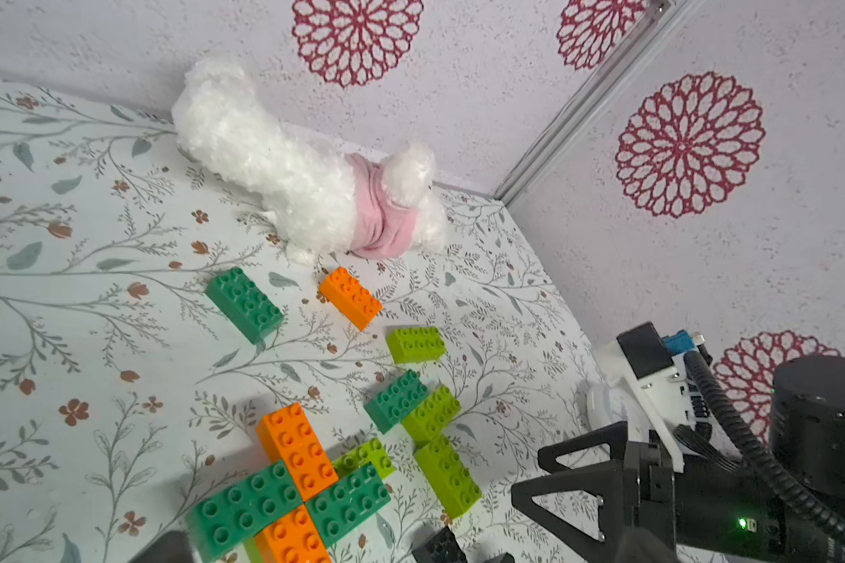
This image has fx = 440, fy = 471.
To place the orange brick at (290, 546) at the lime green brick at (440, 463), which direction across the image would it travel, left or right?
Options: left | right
right
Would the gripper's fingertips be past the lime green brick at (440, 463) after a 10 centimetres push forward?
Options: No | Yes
No
